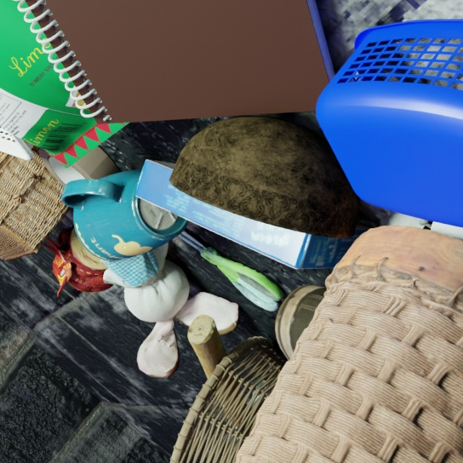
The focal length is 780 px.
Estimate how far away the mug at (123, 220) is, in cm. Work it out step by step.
Edge pixels: (94, 255), (182, 218)
Actual span ≈ 8.9 cm
Span in pixels = √((182 - 94)² + (255 - 218)²) = 95 px
Depth = focal length × actual span / span in pixels = 780 × 8.9 / 95 = 73.1 cm
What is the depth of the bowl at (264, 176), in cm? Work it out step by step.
Edge pixels: (186, 143), (360, 201)
Actual span ≈ 11.6 cm
Span in pixels = √((360 - 186)² + (201 - 143)²) = 183 px
Depth = focal length × actual span / span in pixels = 780 × 11.6 / 183 = 49.4 cm
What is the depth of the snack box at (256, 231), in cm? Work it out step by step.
Edge pixels: (138, 181), (340, 259)
Actual span ≈ 16.0 cm
Span in pixels = √((340 - 138)² + (259 - 181)²) = 217 px
Depth = focal length × actual span / span in pixels = 780 × 16.0 / 217 = 57.5 cm
